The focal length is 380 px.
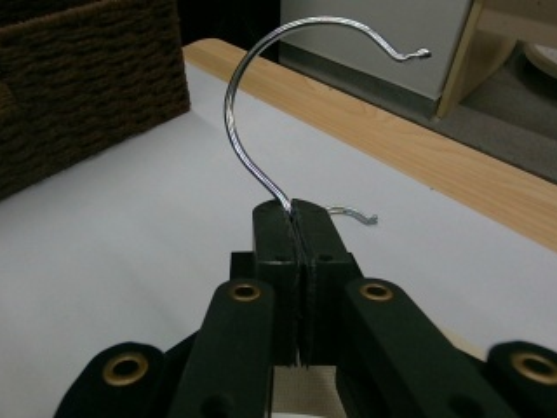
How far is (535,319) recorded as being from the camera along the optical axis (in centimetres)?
22.8

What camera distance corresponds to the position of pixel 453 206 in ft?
0.95

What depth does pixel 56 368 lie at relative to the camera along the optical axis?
0.674 feet

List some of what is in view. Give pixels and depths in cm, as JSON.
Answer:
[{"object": "basket", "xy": [14, 79], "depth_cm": 25.1}]

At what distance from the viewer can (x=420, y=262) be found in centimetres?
25.6

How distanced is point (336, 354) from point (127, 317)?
180 millimetres

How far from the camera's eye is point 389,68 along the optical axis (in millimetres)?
1426

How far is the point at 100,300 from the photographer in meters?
0.23

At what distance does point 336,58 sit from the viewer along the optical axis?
60.86 inches

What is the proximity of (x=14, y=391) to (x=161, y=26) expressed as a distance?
283mm

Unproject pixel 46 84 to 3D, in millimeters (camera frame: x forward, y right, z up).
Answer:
(268, -173, 93)

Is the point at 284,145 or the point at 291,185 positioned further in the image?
the point at 284,145

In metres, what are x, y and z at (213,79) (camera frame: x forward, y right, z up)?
(0.427, -0.075, 0.148)

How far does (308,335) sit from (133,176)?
0.27 m

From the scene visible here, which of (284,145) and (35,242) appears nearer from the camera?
(35,242)

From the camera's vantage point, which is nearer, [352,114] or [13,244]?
[13,244]

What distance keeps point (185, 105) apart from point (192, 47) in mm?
200

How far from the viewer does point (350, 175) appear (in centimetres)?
31.5
